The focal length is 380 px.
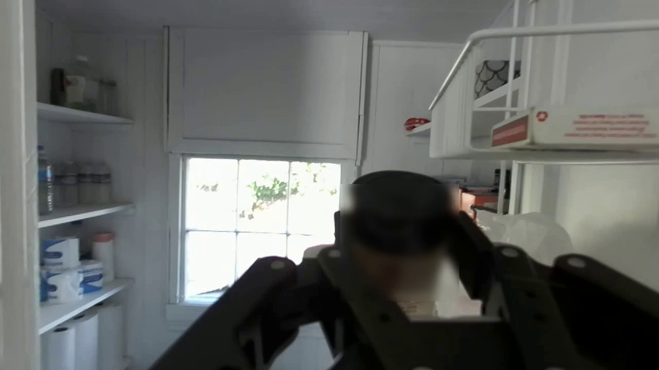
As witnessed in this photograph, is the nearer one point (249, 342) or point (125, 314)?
point (249, 342)

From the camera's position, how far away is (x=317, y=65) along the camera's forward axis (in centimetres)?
163.3

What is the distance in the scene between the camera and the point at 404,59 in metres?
1.610

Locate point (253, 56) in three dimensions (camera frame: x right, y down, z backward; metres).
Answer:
(-0.346, -0.579, -1.658)

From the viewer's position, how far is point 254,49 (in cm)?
165.9

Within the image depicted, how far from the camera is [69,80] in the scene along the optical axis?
5.036 feet

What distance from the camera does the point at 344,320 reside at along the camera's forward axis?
0.332 feet

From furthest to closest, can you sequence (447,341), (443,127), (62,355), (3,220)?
(62,355) > (3,220) > (443,127) > (447,341)

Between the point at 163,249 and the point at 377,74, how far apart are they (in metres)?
1.215

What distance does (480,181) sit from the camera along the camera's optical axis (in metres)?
1.464

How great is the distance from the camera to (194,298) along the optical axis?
1690mm

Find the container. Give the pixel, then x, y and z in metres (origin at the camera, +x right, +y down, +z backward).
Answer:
[401, 205], at (0.029, 0.008, -0.160)

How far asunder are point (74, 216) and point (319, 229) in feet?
3.060

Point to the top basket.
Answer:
(451, 139)

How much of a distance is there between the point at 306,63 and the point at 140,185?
91.0 centimetres

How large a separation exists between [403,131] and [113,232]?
1360mm

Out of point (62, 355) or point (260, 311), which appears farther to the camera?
point (62, 355)

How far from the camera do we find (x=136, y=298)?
1.700 m

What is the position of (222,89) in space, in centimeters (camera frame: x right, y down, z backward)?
(-48.6, -43.6, -166.5)

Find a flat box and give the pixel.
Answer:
(592, 128)
